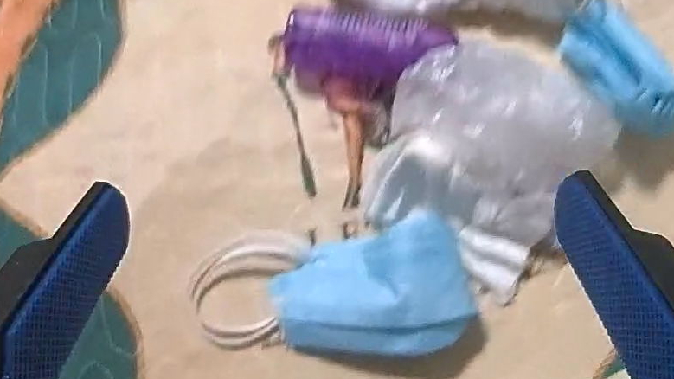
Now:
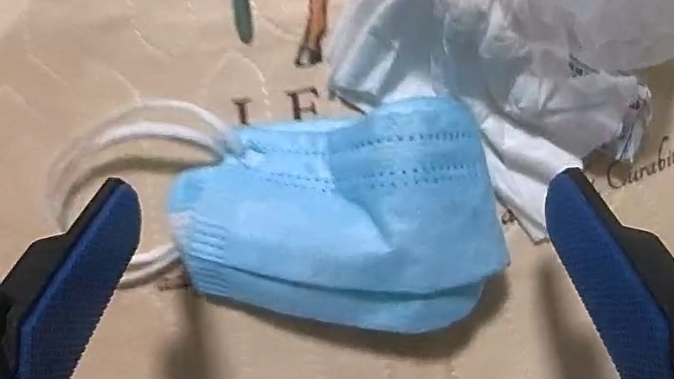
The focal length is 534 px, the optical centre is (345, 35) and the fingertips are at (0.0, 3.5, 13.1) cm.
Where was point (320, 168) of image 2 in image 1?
[359, 262]
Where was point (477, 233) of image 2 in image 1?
[452, 290]
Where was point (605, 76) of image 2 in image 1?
[534, 196]
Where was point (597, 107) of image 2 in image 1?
[531, 216]
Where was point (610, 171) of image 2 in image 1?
[552, 256]
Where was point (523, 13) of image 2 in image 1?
[473, 165]
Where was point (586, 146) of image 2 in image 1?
[530, 240]
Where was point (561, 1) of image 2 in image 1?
[496, 156]
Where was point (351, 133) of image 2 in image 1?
[376, 240]
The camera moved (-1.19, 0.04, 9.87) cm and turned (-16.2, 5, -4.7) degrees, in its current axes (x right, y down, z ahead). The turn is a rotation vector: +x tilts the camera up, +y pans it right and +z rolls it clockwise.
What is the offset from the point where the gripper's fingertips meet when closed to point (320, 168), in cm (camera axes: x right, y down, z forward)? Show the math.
In image 1: (359, 262)
Lens distortion: too large to triangulate
Depth by eye ≈ 12.4 cm
Right of the camera = (x - centre x) × depth / focal length = (320 - 345) × 12.4 / 534 = -0.6 cm
Down from the camera = (y - centre y) × depth / focal length = (168 - 35) × 12.4 / 534 = 3.1 cm
Offset = (right, down, depth) - fingertips = (-0.6, 3.1, 12.4) - (0.0, 3.5, 13.1) = (-0.6, -0.4, -0.7) cm
Is that point where the fingertips would close? yes
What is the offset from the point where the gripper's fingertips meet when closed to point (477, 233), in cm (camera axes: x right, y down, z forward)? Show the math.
In image 1: (452, 290)
Lens distortion: too large to triangulate
Depth by eye ≈ 11.4 cm
Right of the camera ≈ 3.0 cm
Down from the camera ≈ 4.5 cm
Offset = (right, down, depth) - fingertips = (3.0, 4.5, 11.4) - (0.0, 3.5, 13.1) = (3.0, 1.0, -1.7) cm
Is that point where the fingertips would close? maybe
